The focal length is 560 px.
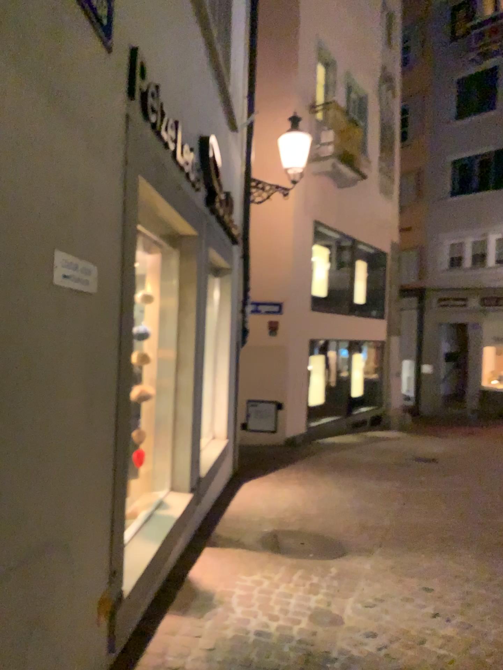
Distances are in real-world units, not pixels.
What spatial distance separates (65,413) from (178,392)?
249 centimetres

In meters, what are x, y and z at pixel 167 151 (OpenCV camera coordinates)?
(-0.42, -0.89, 2.84)

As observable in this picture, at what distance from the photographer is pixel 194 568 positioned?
11.7 feet

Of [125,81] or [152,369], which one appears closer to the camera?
[125,81]

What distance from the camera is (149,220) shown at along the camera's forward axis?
3.36 metres

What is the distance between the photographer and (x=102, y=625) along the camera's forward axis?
219 centimetres

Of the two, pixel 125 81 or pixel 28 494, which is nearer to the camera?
pixel 28 494

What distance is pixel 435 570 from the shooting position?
3688 millimetres

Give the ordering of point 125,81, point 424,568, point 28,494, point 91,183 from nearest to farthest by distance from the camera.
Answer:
point 28,494 < point 91,183 < point 125,81 < point 424,568

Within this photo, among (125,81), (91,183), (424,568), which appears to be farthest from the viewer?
(424,568)

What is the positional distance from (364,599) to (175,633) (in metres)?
1.14

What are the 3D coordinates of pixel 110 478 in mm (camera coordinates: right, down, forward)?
(-571, 615, 2279)

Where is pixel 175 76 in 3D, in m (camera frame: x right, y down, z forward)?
(-0.41, -1.38, 3.06)

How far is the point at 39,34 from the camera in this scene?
146cm

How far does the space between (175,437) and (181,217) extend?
1.76m

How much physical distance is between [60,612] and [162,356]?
2478 mm

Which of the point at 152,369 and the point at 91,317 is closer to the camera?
the point at 91,317

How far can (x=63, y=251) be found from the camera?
1680 mm

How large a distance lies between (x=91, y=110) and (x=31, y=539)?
52.9 inches

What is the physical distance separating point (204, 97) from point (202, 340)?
67.4 inches

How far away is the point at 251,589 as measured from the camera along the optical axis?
3318 millimetres

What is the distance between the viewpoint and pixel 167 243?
404cm

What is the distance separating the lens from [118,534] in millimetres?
2361
